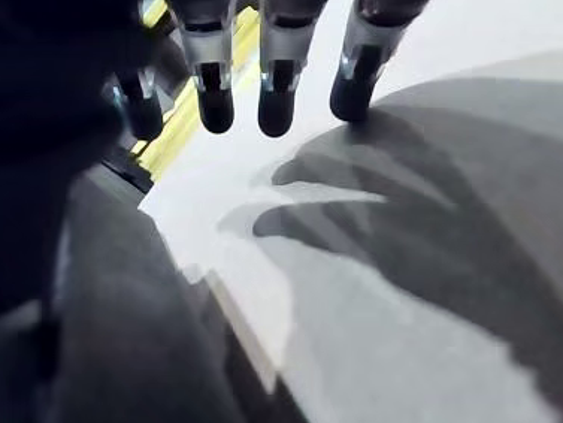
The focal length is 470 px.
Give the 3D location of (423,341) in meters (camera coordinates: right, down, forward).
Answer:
(0.025, 0.023, 0.091)

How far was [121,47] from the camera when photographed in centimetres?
6.0

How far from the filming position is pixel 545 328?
0.074 meters

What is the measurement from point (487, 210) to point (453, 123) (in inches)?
1.17

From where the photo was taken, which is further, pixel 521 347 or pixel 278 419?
pixel 278 419

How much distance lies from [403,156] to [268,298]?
51 mm

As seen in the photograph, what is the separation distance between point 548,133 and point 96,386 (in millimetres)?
98

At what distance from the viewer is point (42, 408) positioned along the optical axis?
79mm

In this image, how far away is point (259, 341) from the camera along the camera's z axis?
0.122m

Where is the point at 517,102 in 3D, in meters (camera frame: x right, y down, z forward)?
(0.049, -0.023, 0.109)

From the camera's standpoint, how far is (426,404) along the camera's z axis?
0.261 feet

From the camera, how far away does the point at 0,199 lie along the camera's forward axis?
0.181ft

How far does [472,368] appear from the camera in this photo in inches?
3.07

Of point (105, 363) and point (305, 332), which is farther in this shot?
point (305, 332)

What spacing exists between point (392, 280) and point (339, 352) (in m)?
0.019

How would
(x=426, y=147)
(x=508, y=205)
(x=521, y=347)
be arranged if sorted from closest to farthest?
(x=521, y=347) < (x=508, y=205) < (x=426, y=147)

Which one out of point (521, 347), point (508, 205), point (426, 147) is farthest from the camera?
point (426, 147)

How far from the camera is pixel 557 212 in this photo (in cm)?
8.8

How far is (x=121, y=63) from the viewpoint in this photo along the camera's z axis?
62mm

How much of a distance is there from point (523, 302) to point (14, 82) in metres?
0.079

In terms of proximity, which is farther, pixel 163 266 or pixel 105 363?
pixel 163 266

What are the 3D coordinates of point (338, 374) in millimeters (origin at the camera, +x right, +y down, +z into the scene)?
(11, 33, 99)
